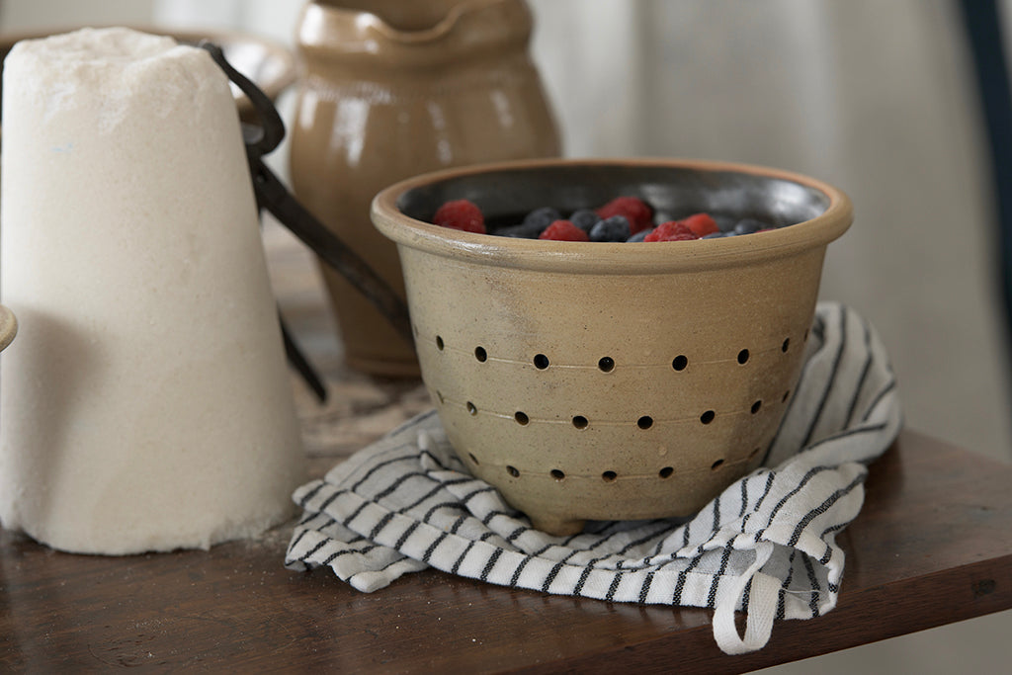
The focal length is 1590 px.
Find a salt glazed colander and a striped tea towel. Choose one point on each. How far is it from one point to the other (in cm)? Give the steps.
Salt glazed colander: at (612, 329), depth ~ 54.9 cm
Striped tea towel: at (634, 555), depth ~ 58.6 cm
Offset in the image plane ~ 8.4 cm
Depth offset = 58.6 - 54.9 = 3.7 cm
Straight-line distance = sqrt(offset in the image plane**2 + depth offset**2) = sqrt(8.4**2 + 3.7**2) = 9.2 cm
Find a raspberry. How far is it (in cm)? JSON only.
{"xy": [630, 211], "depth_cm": 64.2}
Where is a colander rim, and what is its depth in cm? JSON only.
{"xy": [614, 251], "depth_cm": 53.3}
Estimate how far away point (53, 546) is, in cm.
60.9
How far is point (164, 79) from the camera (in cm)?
57.8
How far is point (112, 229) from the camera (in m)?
0.578
